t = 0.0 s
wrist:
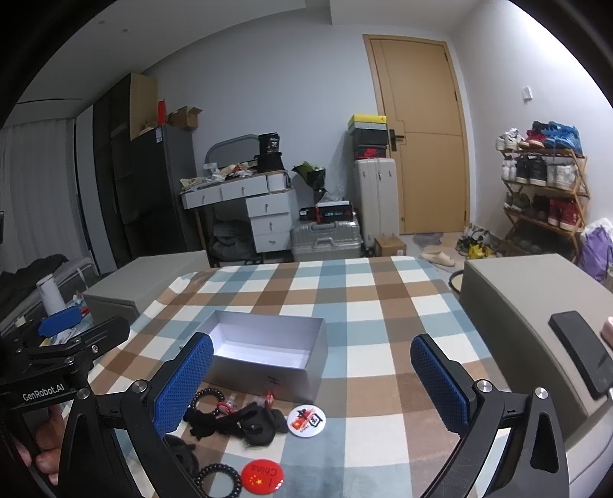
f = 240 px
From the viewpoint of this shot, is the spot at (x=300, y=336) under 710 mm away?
yep

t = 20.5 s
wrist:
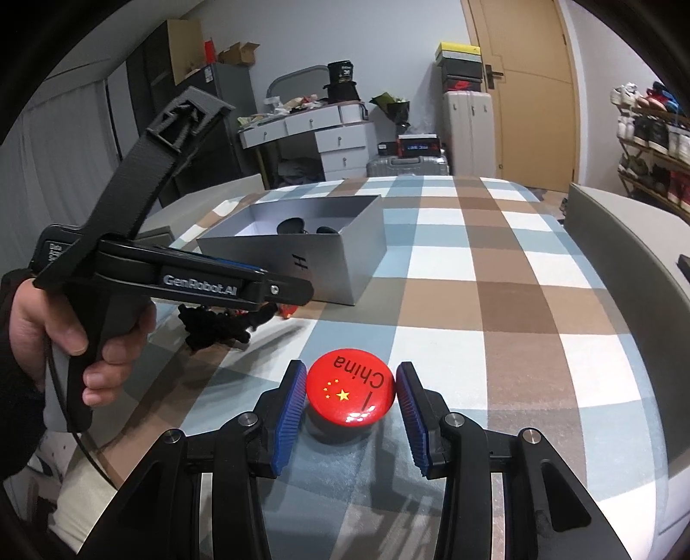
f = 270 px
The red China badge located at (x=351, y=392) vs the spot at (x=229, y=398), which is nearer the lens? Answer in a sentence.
The red China badge located at (x=351, y=392) sits closer.

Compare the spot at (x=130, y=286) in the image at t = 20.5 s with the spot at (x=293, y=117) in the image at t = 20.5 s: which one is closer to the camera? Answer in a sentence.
The closer one is the spot at (x=130, y=286) in the image at t = 20.5 s.

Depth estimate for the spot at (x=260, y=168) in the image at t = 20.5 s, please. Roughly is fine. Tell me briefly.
Roughly 1909 mm from the viewpoint.

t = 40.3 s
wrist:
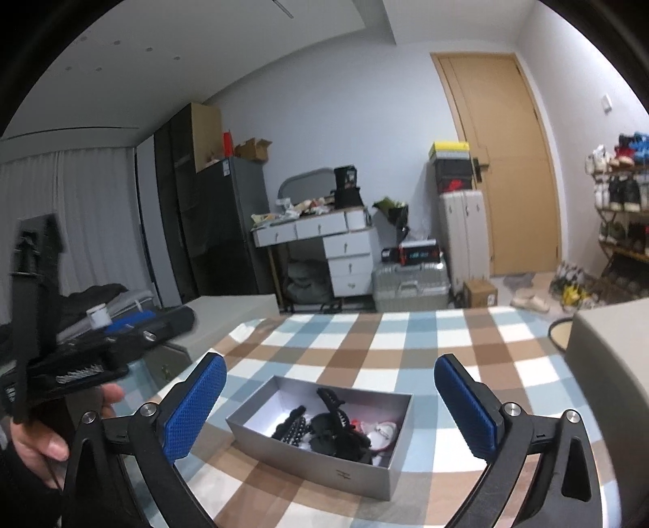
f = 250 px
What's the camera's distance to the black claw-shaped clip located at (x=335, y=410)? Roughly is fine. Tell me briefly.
Roughly 232 mm from the viewpoint.

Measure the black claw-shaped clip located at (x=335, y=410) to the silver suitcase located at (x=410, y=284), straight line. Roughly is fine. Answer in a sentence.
It's about 1306 mm.

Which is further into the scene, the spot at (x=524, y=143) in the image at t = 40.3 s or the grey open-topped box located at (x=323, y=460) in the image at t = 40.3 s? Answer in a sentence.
The spot at (x=524, y=143) in the image at t = 40.3 s is the farther one.

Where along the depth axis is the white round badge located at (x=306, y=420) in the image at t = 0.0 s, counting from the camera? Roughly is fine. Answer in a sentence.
I'd say 220 mm.

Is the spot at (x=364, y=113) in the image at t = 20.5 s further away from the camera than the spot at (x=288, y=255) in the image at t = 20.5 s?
yep

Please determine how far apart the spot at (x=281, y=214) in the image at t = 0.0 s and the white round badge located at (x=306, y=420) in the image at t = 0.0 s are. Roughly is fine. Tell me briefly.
Best guess: 1689 mm.

